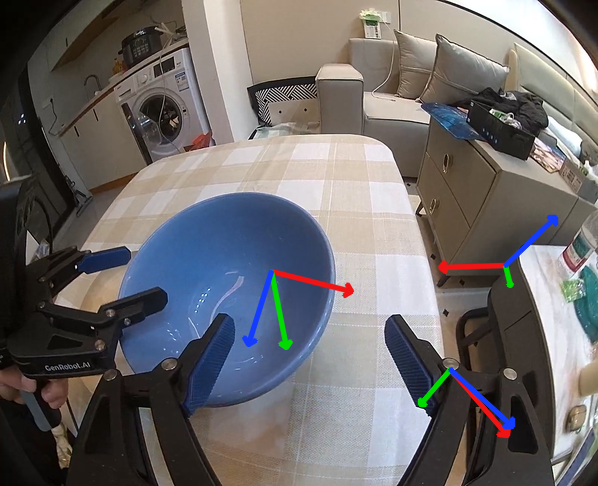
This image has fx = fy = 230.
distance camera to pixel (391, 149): 908 millimetres
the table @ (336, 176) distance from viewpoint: 367 millimetres
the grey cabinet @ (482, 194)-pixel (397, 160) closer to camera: the grey cabinet @ (482, 194)
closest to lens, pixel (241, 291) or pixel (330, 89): pixel (241, 291)
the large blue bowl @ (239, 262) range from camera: 213 millimetres
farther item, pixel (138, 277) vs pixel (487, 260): pixel (487, 260)
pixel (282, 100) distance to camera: 1381 millimetres
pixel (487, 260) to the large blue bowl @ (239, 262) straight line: 657 millimetres
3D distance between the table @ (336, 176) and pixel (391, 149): 725 millimetres
